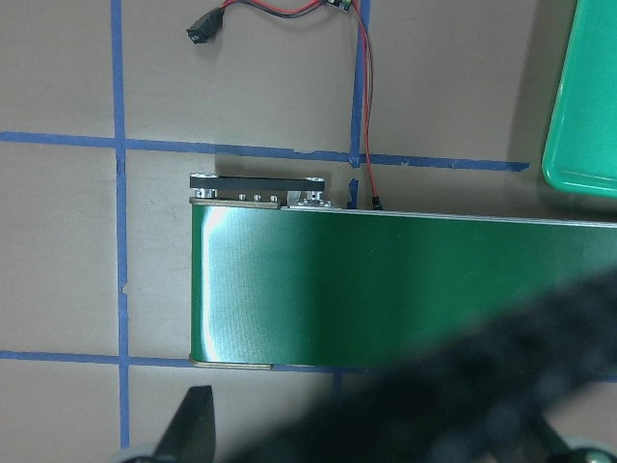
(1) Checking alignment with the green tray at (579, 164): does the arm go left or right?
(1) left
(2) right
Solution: (2)
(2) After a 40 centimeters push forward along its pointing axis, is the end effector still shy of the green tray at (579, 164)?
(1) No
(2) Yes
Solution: (1)
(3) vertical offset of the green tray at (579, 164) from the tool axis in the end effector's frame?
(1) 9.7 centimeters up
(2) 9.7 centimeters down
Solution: (1)
